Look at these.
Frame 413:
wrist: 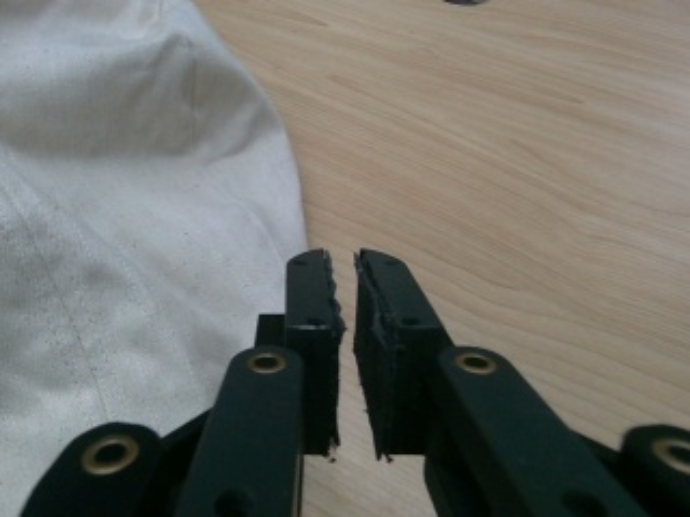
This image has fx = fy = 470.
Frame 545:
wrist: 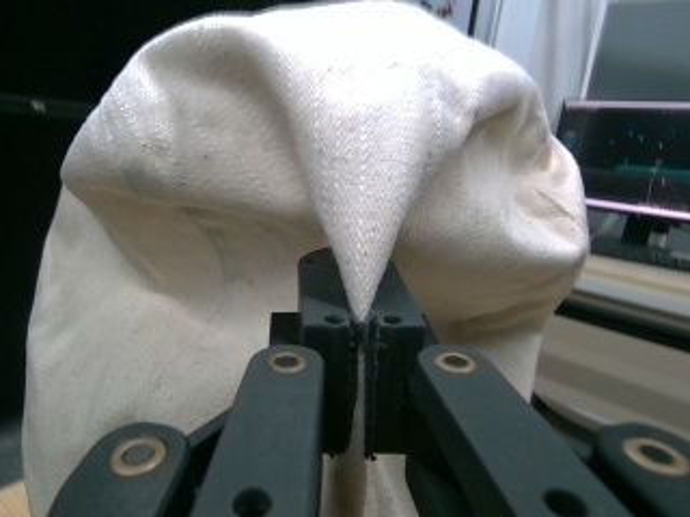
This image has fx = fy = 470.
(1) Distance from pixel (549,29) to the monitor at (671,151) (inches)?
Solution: 25.9
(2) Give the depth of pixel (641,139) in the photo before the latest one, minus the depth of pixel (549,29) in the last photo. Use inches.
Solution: -64.4
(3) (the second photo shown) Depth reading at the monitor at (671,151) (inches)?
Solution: 67.5
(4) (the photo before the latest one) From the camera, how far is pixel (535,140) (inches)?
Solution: 10.7
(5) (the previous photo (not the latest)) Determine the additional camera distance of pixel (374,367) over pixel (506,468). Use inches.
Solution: 1.3
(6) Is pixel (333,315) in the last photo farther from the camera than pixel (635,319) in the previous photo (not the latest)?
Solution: No
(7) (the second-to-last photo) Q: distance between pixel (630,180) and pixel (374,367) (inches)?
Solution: 9.2
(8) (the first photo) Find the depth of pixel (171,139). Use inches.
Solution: 9.2
